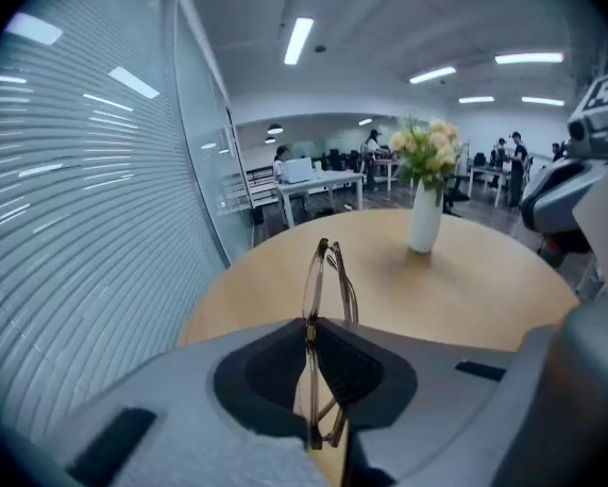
- nearest pick (the point at <400, 233>, the point at <345, 140>): point at <400, 233>
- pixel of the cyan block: no cyan block in this image
